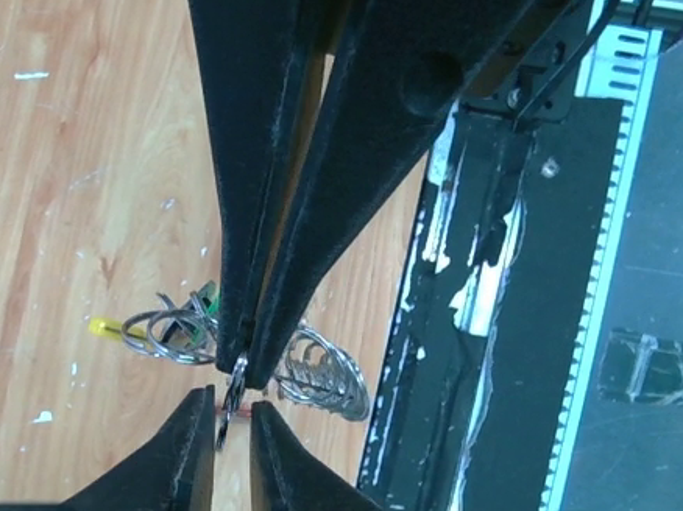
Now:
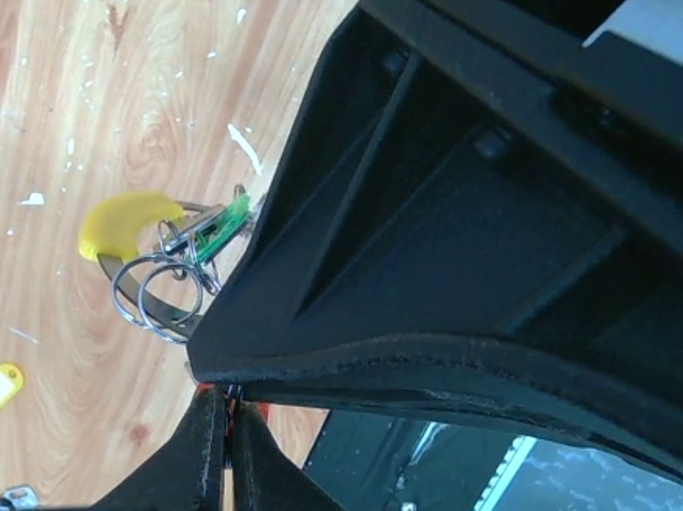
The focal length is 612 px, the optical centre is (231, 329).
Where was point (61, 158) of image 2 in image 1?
[66, 379]
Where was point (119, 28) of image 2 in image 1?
[109, 273]
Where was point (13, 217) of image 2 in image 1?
[25, 435]
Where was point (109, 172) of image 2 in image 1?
[108, 385]
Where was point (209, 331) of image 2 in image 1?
moved
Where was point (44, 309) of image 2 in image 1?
out of view
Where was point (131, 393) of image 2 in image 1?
out of view
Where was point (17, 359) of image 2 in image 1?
out of view
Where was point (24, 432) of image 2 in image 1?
out of view
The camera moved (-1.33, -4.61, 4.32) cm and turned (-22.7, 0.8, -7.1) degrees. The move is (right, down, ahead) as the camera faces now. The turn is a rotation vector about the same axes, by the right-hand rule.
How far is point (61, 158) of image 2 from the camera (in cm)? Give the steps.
In image 1: (66, 379)
Lens distortion: small
With the camera's turn undone = (66, 379) rotated by (22.7, -0.8, 7.1) degrees = (58, 107)
Shift in y = 107 - 158 = -51 px
Pixels from centre = 107 - 329 = -222 px
Depth = (focal length * move down - pixels from centre * move ahead) / shift = (612 * (-4.61) - (-222) * 4.32) / (-51) = (-2821.32 - (-959.04)) / (-51) = -1862.28 / (-51) = 36.5 cm
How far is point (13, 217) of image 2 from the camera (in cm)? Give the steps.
In image 1: (25, 435)
Lens distortion: small
With the camera's turn undone = (25, 435) rotated by (22.7, -0.8, 7.1) degrees = (15, 162)
Shift in y = 162 - 217 = -55 px
Pixels from centre = 162 - 329 = -167 px
Depth = (focal length * move down - pixels from centre * move ahead) / shift = (612 * (-4.61) - (-167) * 4.32) / (-55) = (-2821.32 - (-721.44)) / (-55) = -2099.88 / (-55) = 38.2 cm
